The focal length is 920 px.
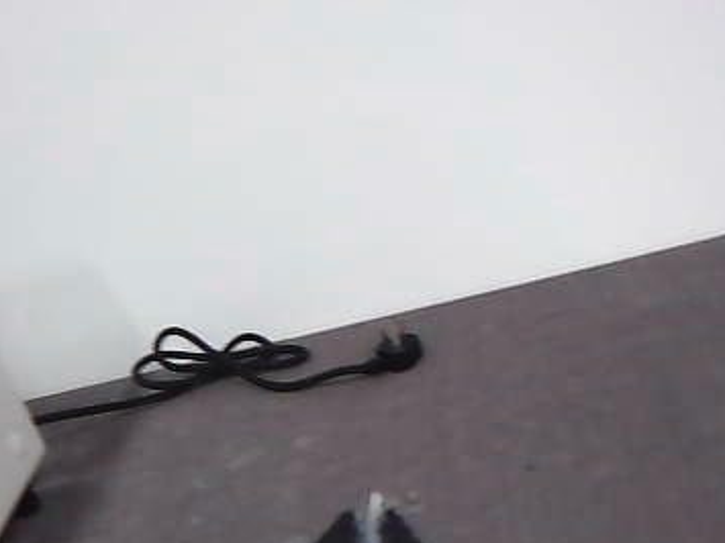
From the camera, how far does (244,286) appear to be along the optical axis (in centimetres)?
80.9

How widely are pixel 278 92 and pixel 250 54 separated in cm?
3.6

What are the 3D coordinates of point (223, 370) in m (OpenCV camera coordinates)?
(-0.120, 0.085, 0.789)

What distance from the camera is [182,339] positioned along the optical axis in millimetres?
808

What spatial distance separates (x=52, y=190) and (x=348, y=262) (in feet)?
0.824

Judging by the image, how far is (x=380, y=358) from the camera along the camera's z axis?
0.733m

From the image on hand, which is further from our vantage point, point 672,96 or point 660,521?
point 672,96

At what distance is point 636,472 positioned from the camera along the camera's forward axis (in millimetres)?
527

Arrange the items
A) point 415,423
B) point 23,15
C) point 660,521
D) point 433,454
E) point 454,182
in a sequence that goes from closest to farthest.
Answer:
point 660,521 → point 433,454 → point 415,423 → point 23,15 → point 454,182

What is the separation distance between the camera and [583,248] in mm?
808

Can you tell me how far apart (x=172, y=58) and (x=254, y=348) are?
0.248 metres

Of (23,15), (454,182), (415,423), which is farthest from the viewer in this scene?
(454,182)

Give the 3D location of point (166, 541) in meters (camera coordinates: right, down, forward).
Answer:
(-0.126, 0.174, 0.581)

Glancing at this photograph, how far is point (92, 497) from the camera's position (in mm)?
656

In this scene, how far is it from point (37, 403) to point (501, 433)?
17.74 inches

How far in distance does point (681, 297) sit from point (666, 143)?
0.136 m

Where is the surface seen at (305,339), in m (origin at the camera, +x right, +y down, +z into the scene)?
(-0.051, 0.062, 0.823)

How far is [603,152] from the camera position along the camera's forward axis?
774mm

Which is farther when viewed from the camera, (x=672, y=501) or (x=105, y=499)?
(x=105, y=499)

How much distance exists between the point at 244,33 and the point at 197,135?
89 mm

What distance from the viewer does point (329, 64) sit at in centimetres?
74.2

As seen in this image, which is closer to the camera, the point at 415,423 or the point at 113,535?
the point at 113,535

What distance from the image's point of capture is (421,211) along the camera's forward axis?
2.589 feet
